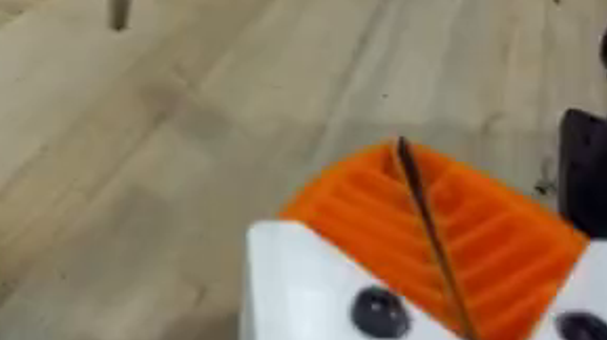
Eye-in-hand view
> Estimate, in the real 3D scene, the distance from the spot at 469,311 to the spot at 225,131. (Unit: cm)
35.1 centimeters.
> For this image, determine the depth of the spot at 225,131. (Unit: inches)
18.3 inches.
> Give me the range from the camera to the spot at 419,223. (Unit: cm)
13.9 centimeters.
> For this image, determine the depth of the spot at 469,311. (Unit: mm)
124 millimeters.
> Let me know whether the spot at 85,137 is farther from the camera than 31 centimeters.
Yes.
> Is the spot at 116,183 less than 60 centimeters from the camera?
Yes.
